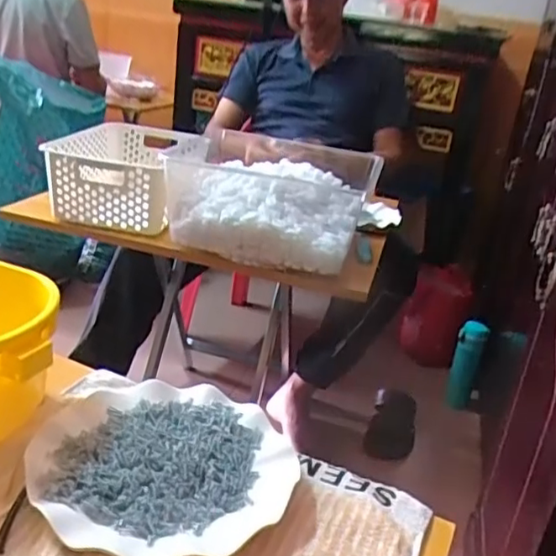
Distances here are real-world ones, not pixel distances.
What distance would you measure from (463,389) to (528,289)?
298 millimetres

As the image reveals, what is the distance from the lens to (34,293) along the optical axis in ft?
1.633

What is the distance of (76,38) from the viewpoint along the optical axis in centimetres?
182.2

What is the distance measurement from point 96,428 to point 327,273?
1.474 feet

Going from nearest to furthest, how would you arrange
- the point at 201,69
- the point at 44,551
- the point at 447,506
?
the point at 44,551 → the point at 447,506 → the point at 201,69

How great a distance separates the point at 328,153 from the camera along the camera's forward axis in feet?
3.752

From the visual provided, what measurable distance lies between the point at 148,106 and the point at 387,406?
1.517 metres

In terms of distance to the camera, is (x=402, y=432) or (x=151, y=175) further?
(x=402, y=432)

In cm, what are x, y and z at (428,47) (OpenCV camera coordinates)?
(42.7, -65.4, 172.0)

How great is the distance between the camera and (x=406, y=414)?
1.378 meters

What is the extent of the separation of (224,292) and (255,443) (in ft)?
4.347

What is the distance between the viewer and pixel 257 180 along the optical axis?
86.7cm

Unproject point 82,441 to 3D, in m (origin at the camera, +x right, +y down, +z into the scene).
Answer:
(-0.144, 0.120, 0.446)

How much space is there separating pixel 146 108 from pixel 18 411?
2020 millimetres

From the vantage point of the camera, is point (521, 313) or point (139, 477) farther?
point (521, 313)

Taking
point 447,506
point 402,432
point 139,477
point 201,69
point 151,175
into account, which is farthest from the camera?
point 201,69

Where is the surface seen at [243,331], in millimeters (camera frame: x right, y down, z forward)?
(-109, 167, 1891)

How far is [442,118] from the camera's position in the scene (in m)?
1.924

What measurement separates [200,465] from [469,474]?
95.3 centimetres

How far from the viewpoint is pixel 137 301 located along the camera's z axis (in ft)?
4.282

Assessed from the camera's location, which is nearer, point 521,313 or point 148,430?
point 148,430

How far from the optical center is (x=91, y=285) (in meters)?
1.952

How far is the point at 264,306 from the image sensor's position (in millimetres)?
1820
